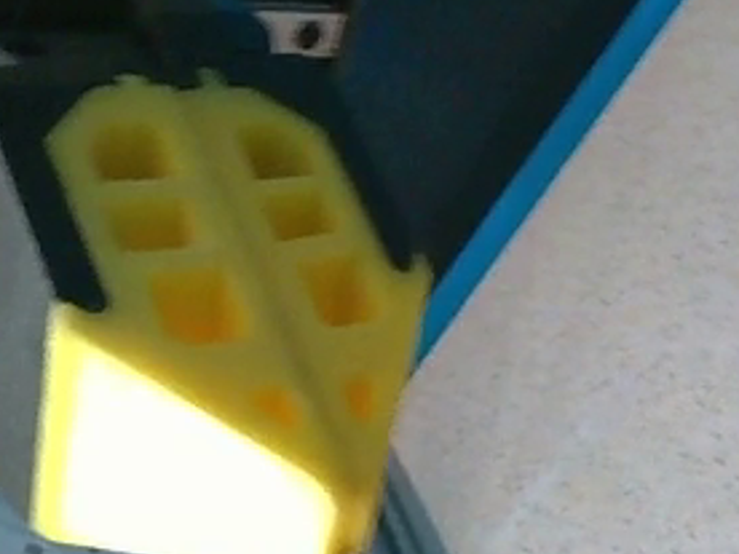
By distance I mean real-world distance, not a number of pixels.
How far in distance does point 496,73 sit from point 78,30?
0.677m

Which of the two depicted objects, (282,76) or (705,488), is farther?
(705,488)

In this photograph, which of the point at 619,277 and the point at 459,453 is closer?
the point at 619,277

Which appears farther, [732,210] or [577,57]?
[577,57]

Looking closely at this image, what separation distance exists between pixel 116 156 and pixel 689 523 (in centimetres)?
38.4

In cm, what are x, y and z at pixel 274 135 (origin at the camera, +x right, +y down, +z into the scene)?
(-1.3, -1.9, 14.5)

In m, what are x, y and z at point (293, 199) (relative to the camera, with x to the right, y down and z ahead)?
(-0.010, -0.010, 0.140)

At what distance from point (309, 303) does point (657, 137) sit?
0.565m

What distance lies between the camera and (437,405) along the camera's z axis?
28.04 inches

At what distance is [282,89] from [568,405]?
0.458 meters

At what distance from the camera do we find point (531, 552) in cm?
53.9

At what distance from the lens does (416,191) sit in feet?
2.687

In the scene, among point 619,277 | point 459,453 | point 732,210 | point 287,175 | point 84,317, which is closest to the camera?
point 84,317

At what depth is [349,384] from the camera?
0.411 feet

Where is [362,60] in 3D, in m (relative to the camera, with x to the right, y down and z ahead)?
(-0.004, -0.161, 0.780)

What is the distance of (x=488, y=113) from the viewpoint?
811 mm

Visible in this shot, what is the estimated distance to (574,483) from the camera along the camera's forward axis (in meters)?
0.539

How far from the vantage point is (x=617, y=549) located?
48.6cm

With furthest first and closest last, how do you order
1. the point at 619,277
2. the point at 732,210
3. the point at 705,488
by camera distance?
1. the point at 619,277
2. the point at 732,210
3. the point at 705,488

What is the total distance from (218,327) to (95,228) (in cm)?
1.8

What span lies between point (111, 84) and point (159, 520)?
0.181 feet

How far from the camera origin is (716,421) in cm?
47.4

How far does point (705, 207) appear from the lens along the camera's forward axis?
56.9cm
